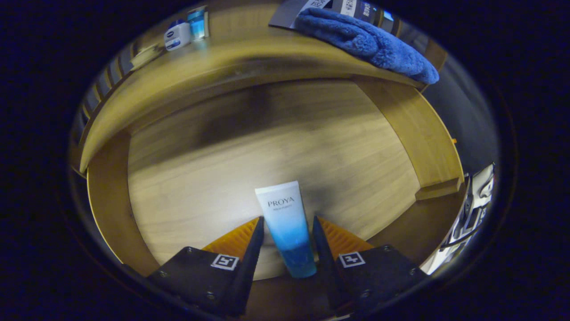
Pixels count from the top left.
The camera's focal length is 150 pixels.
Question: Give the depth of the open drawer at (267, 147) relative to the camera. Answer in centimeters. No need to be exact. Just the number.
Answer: 18

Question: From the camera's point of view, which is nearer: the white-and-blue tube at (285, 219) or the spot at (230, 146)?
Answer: white-and-blue tube at (285, 219)

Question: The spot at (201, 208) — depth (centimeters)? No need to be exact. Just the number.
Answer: 15

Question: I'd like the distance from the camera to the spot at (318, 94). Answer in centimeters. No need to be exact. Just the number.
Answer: 22

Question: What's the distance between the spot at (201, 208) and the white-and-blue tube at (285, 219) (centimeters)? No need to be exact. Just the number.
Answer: 11

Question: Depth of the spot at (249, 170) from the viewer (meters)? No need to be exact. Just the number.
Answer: 0.17

